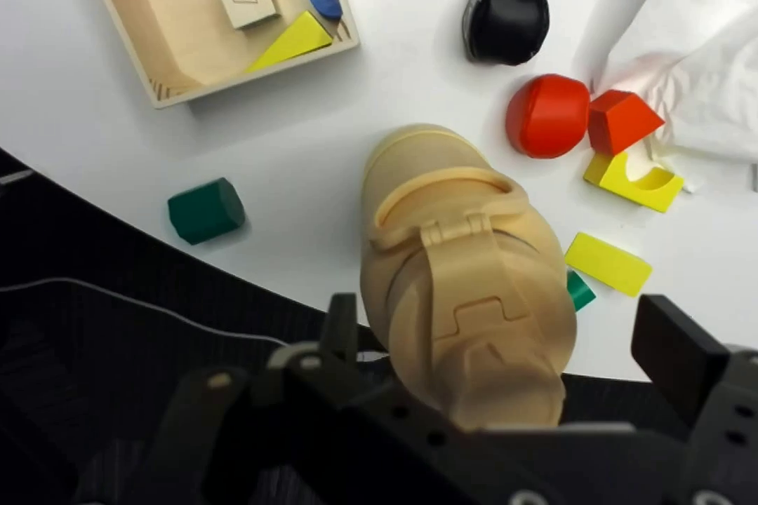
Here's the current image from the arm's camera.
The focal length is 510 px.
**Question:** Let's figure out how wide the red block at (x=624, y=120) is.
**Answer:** Approximately 4.4 centimeters.

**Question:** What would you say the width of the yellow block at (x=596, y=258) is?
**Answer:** 3.0 centimeters

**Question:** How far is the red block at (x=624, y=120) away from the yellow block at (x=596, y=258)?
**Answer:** Estimated: 12.0 centimeters.

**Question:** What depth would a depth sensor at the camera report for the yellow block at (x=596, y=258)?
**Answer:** 42.7 centimeters from the camera.

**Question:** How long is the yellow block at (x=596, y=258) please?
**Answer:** Best guess, 6.4 centimeters.

